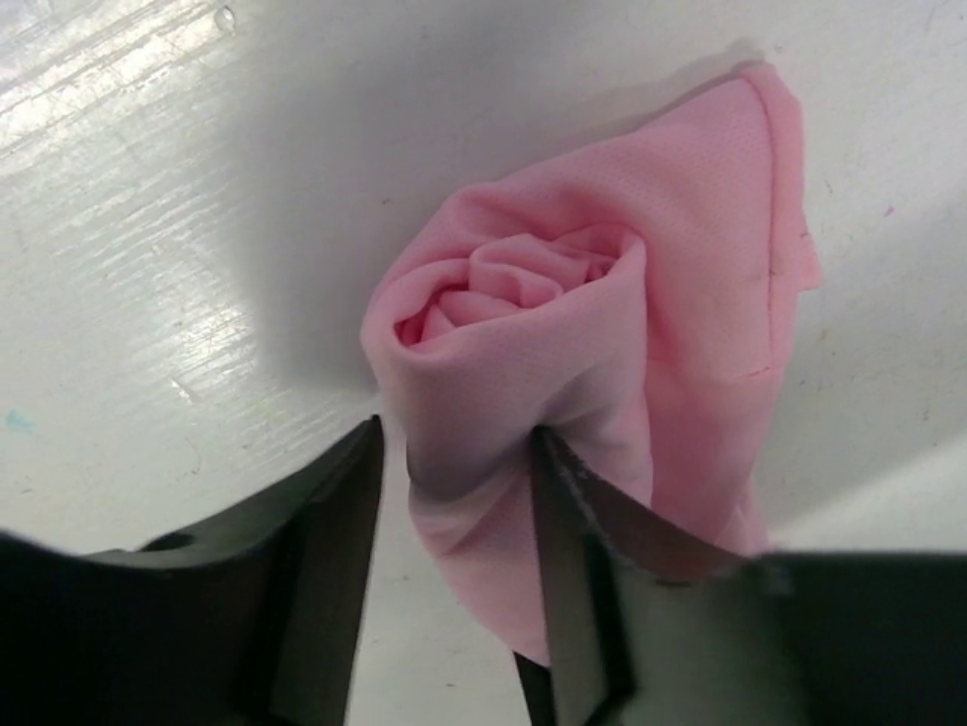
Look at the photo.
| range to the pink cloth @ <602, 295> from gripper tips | 5 cm |
